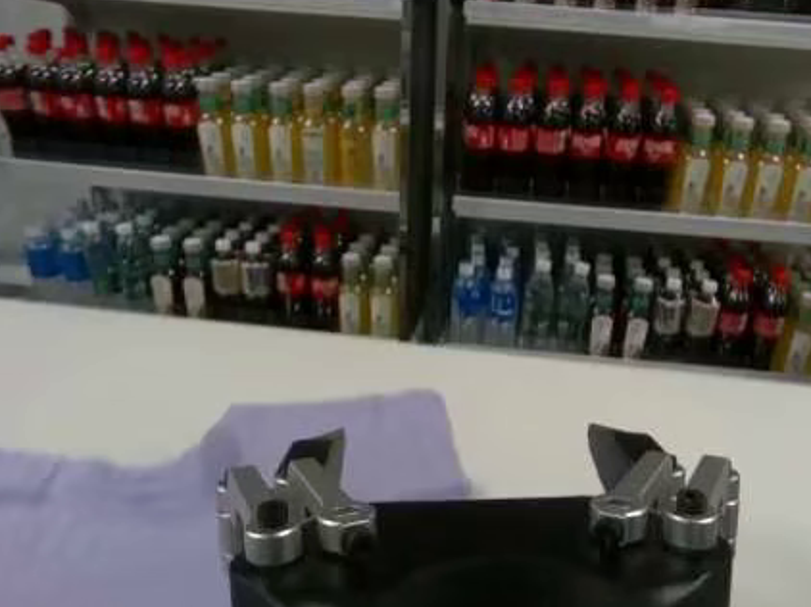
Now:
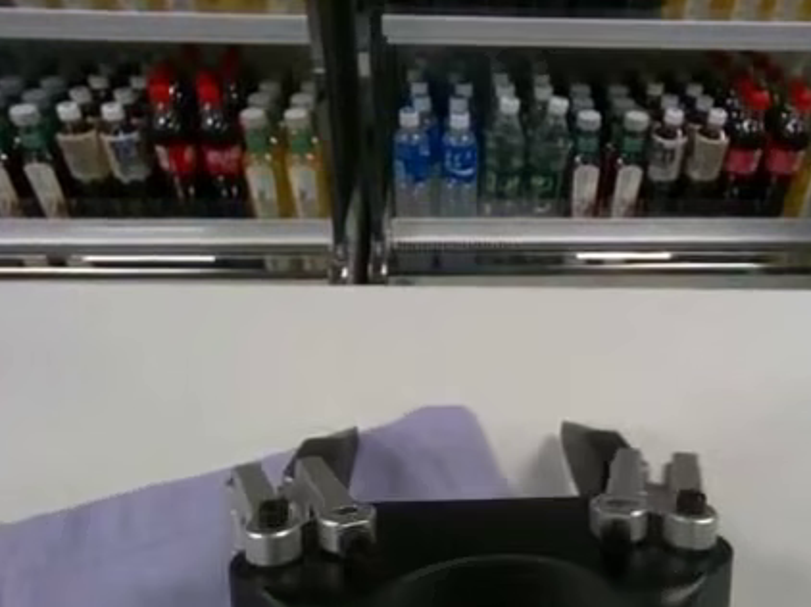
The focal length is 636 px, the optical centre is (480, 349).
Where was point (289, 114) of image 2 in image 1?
[377, 259]
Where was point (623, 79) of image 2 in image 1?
[640, 253]
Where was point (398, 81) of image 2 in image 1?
[465, 244]
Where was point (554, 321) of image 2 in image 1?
[496, 367]
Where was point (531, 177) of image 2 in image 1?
[558, 321]
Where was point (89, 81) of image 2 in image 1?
[239, 225]
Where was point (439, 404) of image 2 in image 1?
[429, 390]
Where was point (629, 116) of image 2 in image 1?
[638, 280]
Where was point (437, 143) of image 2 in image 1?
[486, 289]
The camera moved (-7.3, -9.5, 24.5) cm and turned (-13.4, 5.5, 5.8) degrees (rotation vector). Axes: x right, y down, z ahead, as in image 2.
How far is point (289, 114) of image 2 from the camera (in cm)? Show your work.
In image 1: (377, 259)
Lens distortion: small
Without the rotation = (377, 259) rotated by (13.4, -5.5, -5.8) degrees = (287, 111)
Parallax in y = 111 - 114 = -3 px, too small to triangulate
Depth ≈ 102.8 cm
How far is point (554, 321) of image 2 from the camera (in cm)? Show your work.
In image 1: (496, 367)
Lens distortion: small
Without the rotation = (496, 367) rotated by (13.4, -5.5, -5.8) degrees = (428, 218)
Parallax in x = 428 - 554 = -126 px
Pixels from centre = 428 - 480 = -52 px
Depth = (focal length * move right - pixels from centre * move ahead) / parallax = (636 * (-7.3) - (-52) * 24.5) / (-126) = (-4642.8 - (-1274)) / (-126) = -3368.8 / (-126) = 26.7 cm
